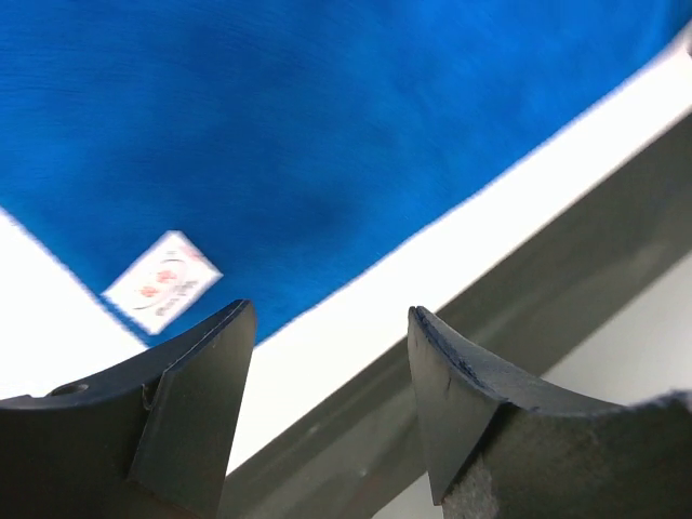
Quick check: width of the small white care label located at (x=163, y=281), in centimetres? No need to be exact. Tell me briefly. The true width of the small white care label located at (x=163, y=281) is 4 centimetres.
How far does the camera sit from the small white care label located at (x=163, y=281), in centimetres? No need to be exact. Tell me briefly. From the lens, the small white care label located at (x=163, y=281) is about 17 centimetres away.
